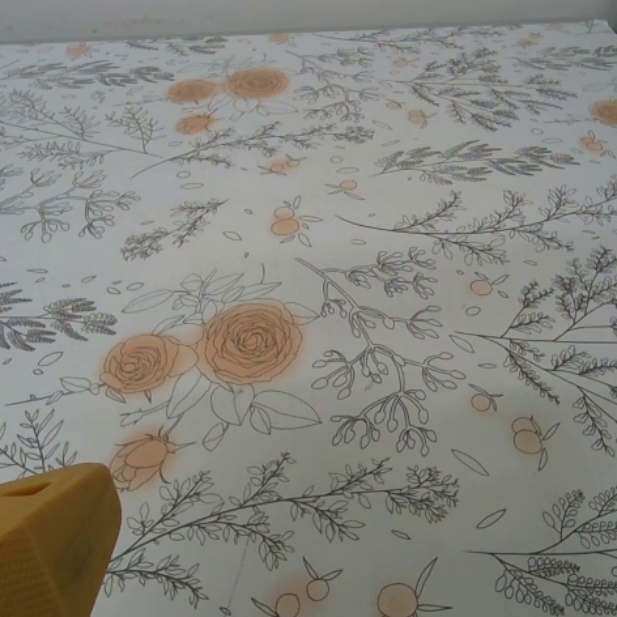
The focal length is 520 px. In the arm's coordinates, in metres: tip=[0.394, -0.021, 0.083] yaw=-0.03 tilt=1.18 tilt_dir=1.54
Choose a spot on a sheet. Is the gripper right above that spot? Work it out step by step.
Sheet: pixel (377, 302)
Going straight down, the gripper lands at: (377, 583)
Error right in the image ~ 0.000 m
Error up in the image ~ 0.105 m
Image right, in the arm's axes = (cos(yaw), sin(yaw)) = (cos(-0.03), sin(-0.03)) = (1.000, -0.030)
Image up, in the arm's axes = (-sin(yaw), cos(yaw)) = (0.030, 1.000)
Move = error right * image right + error up * image up = 0.000 * (1.000, -0.030) + 0.105 * (0.030, 1.000) = (0.003, 0.105) m
New position = tip + move = (0.394, -0.021) + (0.003, 0.105) = (0.397, 0.084) m
Length of the move = sqrt(0.003**2 + 0.105**2) = 0.105 m
Lined up (within 0.02 m)? 0.105 >= 0.02, so no
